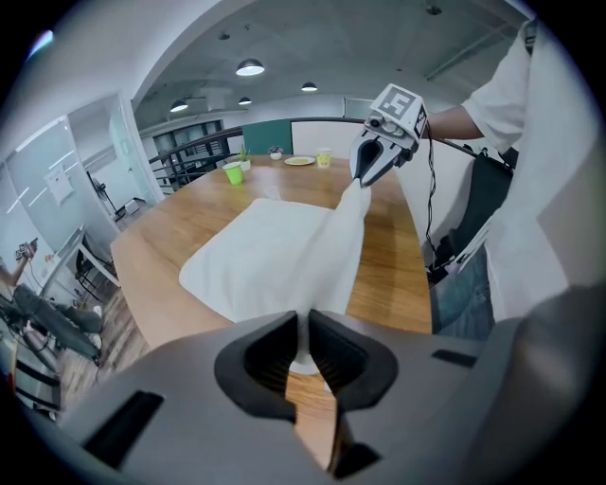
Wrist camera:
- Depth to the point at (369, 237), please. Give it in millimetres. Just the number.
= 288
- Depth to the point at (415, 208), please. Give it in millimetres. Just the number.
= 741
- Depth to the point at (387, 118), please. Give it in millimetres. Just the number.
= 181
- Depth to the point at (276, 309), please. Give it in millimetres. Just the number.
= 189
- Depth to the point at (334, 158), please. Give it in millimetres. Just the number.
= 729
- Depth to the point at (311, 156), please. Give it in millimetres. Just the number.
= 754
